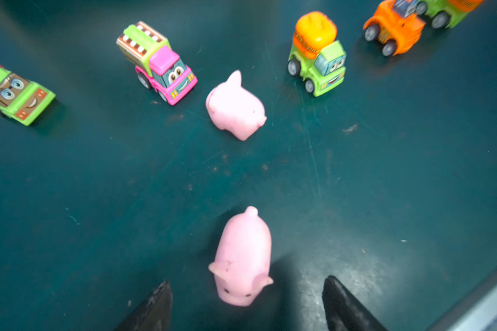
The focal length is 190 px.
To place a cup beside the pink pig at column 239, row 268 on the side away from the pink-and-green truck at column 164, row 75, should it go right or left of the pink pig in the image?
(1) right (2) left
(1)
In a top-to-bottom list of what's in the photo, would the pink-and-green truck be placed ahead of the pink pig?
(1) no (2) yes
(2)
If you covered the half of the photo that doesn't show the pink-and-green truck, which half would stay visible, right or left?
(1) left (2) right
(1)
